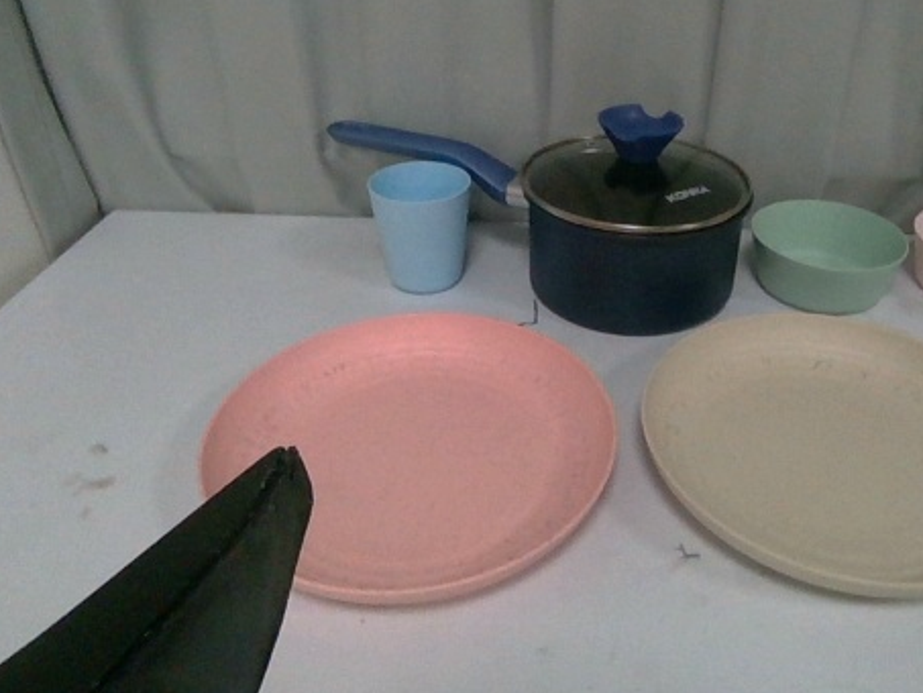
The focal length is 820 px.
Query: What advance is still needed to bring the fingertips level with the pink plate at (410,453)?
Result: 28.2 cm more.
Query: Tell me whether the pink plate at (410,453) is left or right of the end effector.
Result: Left!
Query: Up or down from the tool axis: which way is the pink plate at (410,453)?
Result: Move the gripper down.
